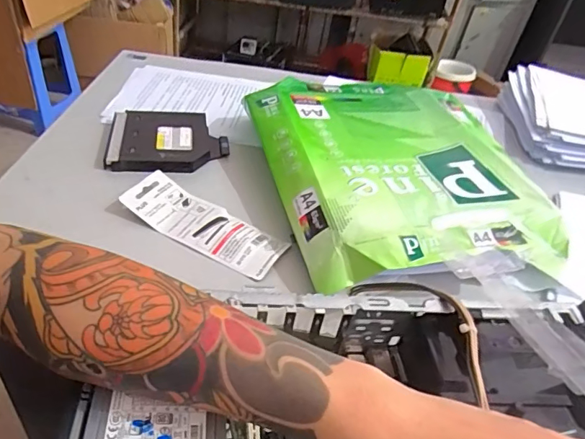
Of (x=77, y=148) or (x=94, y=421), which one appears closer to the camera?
(x=94, y=421)

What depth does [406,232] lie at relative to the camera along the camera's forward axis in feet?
1.486

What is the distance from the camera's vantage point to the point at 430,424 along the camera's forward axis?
0.207 m

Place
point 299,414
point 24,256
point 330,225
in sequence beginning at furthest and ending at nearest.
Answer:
point 330,225 > point 24,256 > point 299,414

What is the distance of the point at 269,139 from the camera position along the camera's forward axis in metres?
0.582

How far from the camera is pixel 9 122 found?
2.329 meters

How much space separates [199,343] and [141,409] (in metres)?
0.058

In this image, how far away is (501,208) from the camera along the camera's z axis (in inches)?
19.66

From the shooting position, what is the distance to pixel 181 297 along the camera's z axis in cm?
24.0

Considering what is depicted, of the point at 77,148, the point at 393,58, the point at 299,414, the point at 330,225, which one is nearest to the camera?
the point at 299,414

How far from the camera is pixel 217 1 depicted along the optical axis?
2.678 metres

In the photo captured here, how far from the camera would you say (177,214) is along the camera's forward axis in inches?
20.44

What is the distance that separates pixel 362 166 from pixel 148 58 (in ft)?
1.795

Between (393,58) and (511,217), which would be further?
(393,58)

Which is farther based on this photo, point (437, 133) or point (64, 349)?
point (437, 133)

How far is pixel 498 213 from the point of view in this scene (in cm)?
49.1

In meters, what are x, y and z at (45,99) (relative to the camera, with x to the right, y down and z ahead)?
(-1.168, -0.569, 2.160)

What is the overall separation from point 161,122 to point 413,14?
2212mm

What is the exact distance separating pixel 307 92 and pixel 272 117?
9.9cm

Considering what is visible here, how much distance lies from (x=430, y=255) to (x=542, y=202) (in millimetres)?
148

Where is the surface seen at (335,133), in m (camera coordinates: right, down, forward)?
(0.048, -0.101, 0.599)

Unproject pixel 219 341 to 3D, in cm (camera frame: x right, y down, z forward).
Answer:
(-3.6, 5.9, 22.2)

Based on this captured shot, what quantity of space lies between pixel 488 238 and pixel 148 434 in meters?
0.354
